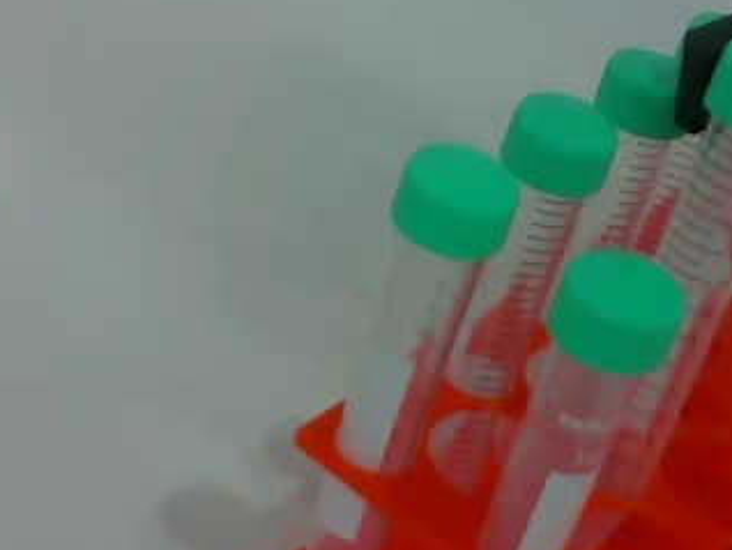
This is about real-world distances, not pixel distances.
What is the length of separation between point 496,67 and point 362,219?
0.422 feet

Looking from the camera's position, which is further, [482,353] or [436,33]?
[436,33]

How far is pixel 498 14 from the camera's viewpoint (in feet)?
1.850

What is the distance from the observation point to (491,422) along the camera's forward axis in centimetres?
29.0

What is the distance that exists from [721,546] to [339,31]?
29.8cm

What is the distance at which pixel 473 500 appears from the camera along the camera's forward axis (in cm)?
26.4

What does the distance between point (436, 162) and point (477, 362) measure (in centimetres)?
6.4

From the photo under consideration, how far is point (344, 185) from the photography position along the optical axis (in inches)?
17.21

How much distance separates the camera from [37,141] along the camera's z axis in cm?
41.5

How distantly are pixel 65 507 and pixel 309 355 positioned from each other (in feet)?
0.279

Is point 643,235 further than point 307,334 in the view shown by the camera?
No

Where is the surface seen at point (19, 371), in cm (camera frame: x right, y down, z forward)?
(-8.3, 2.3, 33.7)

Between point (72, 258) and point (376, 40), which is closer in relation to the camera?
point (72, 258)

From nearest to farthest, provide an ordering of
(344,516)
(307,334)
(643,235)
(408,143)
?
1. (344,516)
2. (643,235)
3. (307,334)
4. (408,143)

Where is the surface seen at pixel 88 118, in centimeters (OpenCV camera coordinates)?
(-8.4, -4.7, 43.1)

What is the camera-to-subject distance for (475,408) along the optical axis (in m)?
0.288

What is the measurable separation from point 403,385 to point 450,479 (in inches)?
1.05

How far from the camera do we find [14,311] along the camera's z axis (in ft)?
1.158

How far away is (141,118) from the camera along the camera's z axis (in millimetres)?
439

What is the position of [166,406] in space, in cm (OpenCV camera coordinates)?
(-4.8, 3.2, 33.9)

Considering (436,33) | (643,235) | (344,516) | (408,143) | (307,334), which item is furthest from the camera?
(436,33)

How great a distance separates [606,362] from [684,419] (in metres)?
0.094

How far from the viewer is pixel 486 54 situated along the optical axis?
21.00 inches
